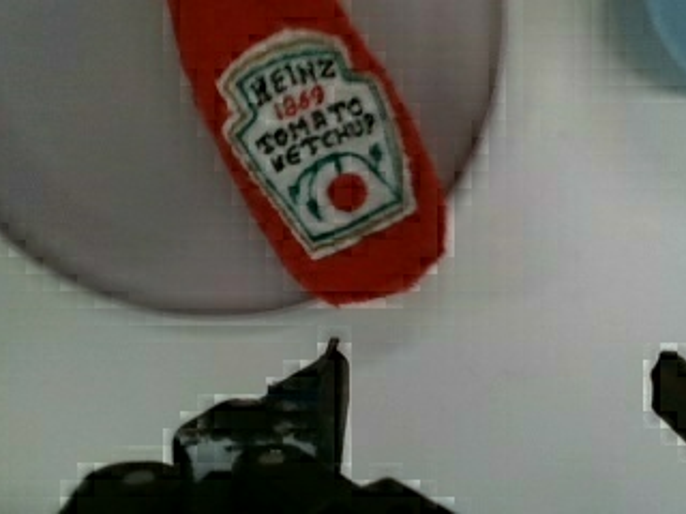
Prompt: Could you estimate how far pixel <393, 356> is from the camera? In metres, please.
Response: 0.276

Prompt: Could you estimate how far pixel <537, 339> is from the camera? In metres, please.
Response: 0.272

Prompt: Could you estimate how far pixel <616, 95> is from the camera? In metres, please.
Response: 0.284

Prompt: Could you estimate how far pixel <425, 305> is from the camera? In metres, please.
Response: 0.278

Prompt: Could you estimate how far pixel <451, 322> is from the camera? In metres, please.
Response: 0.275

Prompt: Could you estimate how far pixel <35, 337> is from the camera? In metres, please.
Response: 0.281

Prompt: In this picture, how far from the camera is pixel <247, 440>? In metres, please.
Response: 0.110

